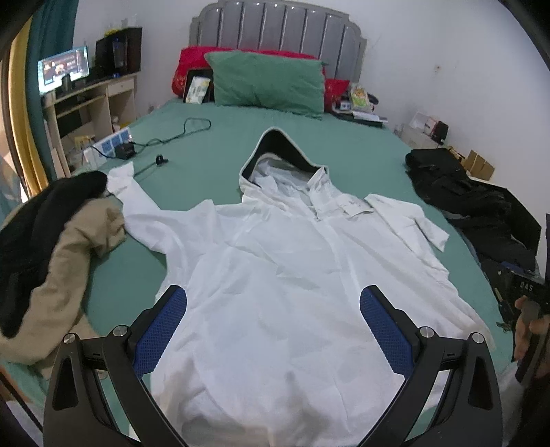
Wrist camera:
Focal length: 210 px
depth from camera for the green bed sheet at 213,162 About 0.515 m
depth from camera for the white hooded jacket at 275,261 About 0.288 m
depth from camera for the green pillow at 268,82 About 0.933 m
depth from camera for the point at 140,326 About 0.065 m
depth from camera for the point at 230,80 About 0.939 m
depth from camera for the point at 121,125 About 1.337 m
